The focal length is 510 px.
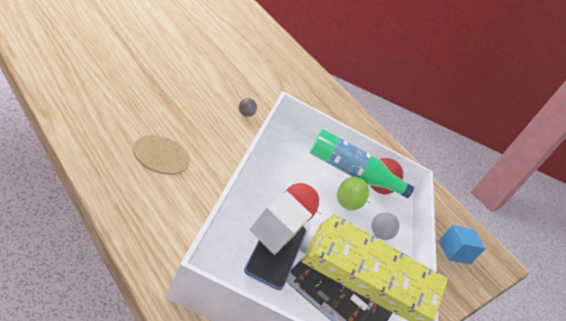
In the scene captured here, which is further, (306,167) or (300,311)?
(306,167)

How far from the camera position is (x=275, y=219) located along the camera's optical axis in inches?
31.22

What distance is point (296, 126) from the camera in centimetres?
121.3

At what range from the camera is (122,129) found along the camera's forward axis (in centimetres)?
96.3

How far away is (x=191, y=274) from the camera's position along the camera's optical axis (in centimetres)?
68.4

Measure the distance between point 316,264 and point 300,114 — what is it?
48.4 centimetres

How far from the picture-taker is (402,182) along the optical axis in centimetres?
106.7

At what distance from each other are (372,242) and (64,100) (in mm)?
610

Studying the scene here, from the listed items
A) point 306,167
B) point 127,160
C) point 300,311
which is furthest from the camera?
point 306,167

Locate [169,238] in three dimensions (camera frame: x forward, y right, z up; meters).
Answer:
(0.807, -0.177, -0.122)

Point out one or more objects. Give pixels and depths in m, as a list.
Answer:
- book (340,305): 0.827 m
- bottle (356,163): 1.044 m
- box (375,270): 0.766 m

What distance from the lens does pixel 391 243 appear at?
1.038m

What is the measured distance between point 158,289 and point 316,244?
0.238m

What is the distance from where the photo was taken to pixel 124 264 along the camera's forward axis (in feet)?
2.414

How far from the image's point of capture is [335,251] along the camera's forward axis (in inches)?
29.90

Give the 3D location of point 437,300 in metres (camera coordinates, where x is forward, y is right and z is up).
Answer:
(0.776, 0.239, -0.216)

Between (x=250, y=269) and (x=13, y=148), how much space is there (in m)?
1.317
